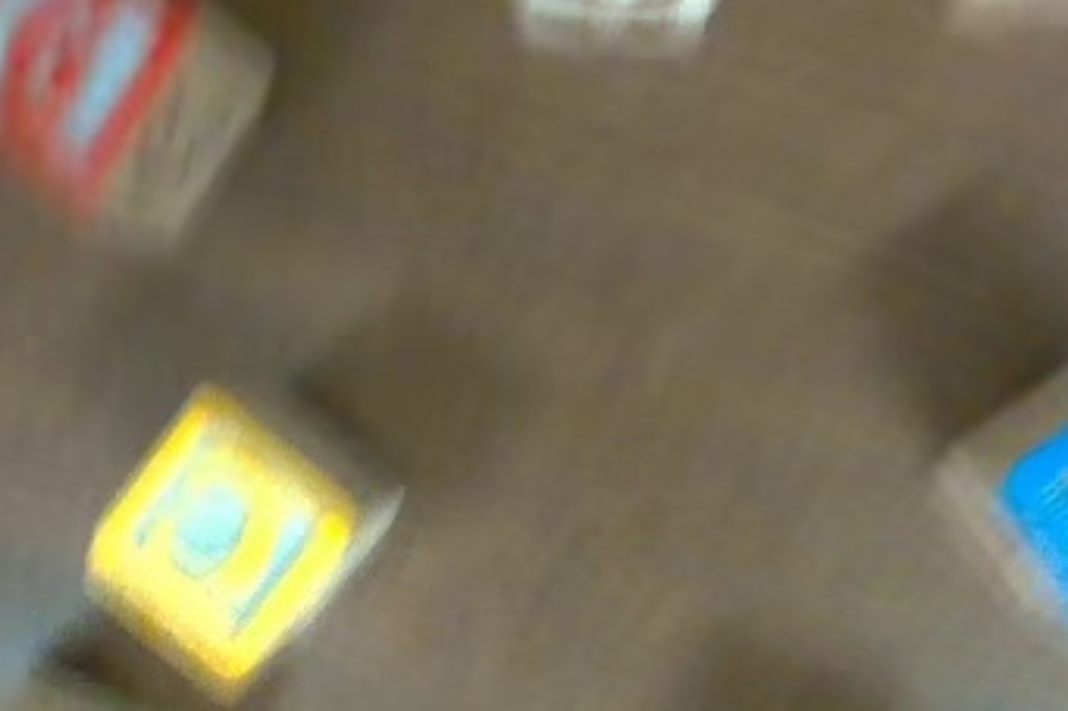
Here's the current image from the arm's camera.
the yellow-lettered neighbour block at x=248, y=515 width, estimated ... 32 mm
